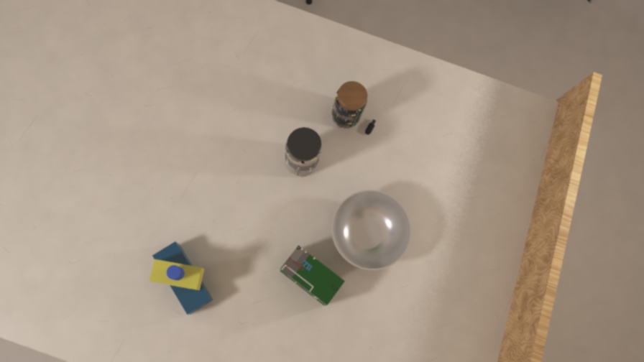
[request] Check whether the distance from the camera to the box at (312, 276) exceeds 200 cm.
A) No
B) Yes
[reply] A
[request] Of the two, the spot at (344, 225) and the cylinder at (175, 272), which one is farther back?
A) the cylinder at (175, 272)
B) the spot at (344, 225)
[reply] B
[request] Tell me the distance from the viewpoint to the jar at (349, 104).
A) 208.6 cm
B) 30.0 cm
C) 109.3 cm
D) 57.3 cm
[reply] C
